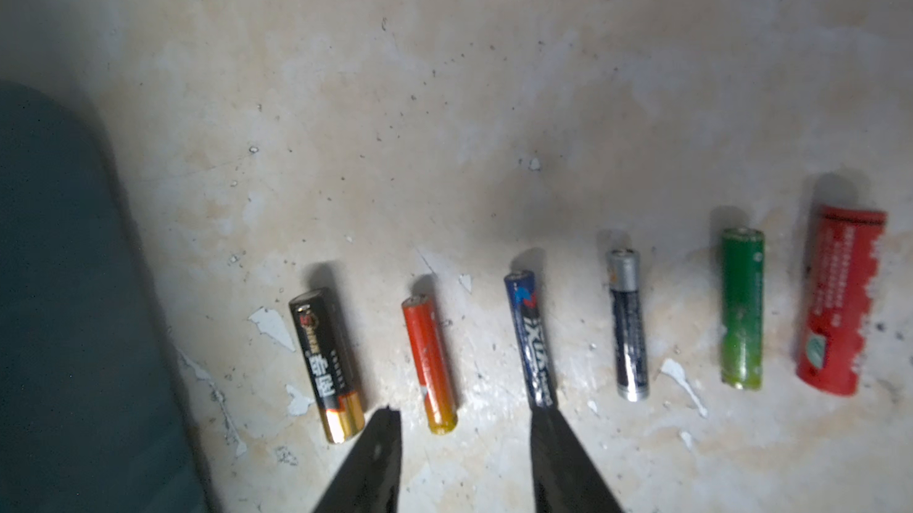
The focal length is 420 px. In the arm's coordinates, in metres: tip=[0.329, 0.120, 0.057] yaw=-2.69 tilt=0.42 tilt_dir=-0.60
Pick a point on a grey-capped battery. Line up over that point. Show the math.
Grey-capped battery: pixel (622, 259)
Where the gripper would land: (492, 342)
Error right in the image ≈ 0.039 m
Error up in the image ≈ 0.031 m
Image right, in the arm's axes = (cos(yaw), sin(yaw)) = (cos(-2.69), sin(-2.69)) = (-0.900, -0.436)
Image up, in the arm's axes = (-sin(yaw), cos(yaw)) = (0.436, -0.900)
Move = error right * image right + error up * image up = 0.039 * (-0.900, -0.436) + 0.031 * (0.436, -0.900) = (-0.022, -0.045) m
Target = tip + move = (0.329, 0.120) + (-0.022, -0.045) = (0.307, 0.075) m
Length of the move = sqrt((-0.022)^2 + (-0.045)^2) = 0.050 m
Lined up before moving (within 0.02 m)? 0.050 >= 0.02, so no
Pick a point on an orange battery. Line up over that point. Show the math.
Orange battery: pixel (420, 305)
Where the gripper would land: (492, 342)
Error right in the image ≈ -0.023 m
Error up in the image ≈ 0.014 m
Image right, in the arm's axes = (cos(yaw), sin(yaw)) = (cos(-2.69), sin(-2.69)) = (-0.900, -0.436)
Image up, in the arm's axes = (-sin(yaw), cos(yaw)) = (0.436, -0.900)
Move = error right * image right + error up * image up = -0.023 * (-0.900, -0.436) + 0.014 * (0.436, -0.900) = (0.027, -0.003) m
Target = tip + move = (0.329, 0.120) + (0.027, -0.003) = (0.356, 0.117) m
Length of the move = sqrt(0.027^2 + (-0.003)^2) = 0.027 m
Lined up before moving (within 0.02 m)? 0.027 >= 0.02, so no
